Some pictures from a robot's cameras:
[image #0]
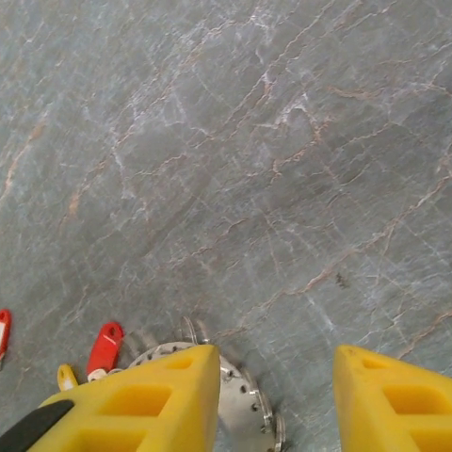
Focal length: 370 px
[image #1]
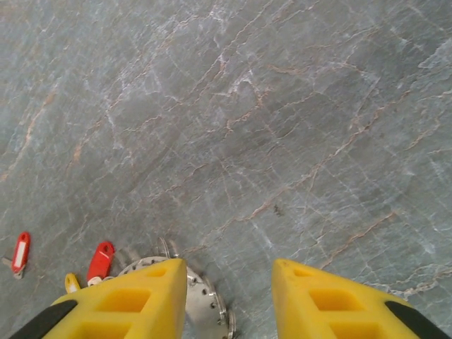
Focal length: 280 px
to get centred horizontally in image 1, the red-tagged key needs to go right.
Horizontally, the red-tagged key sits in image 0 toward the left.
